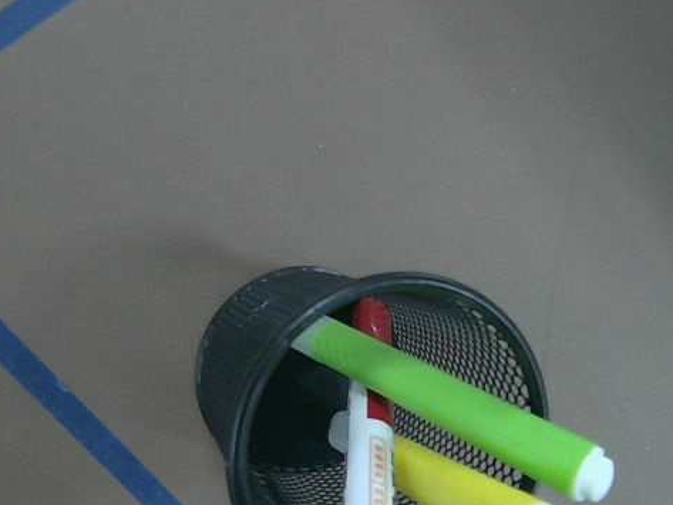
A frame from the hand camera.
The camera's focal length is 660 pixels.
The image puts the spot at (61,128) at a depth of 22.9 centimetres.
Of the spot at (527,302) and the spot at (258,165), the more remote from the camera is the spot at (527,302).
The depth of the spot at (571,241) is 29.8 centimetres.
Judging by eye, the spot at (336,438) is 24.1 centimetres from the camera.
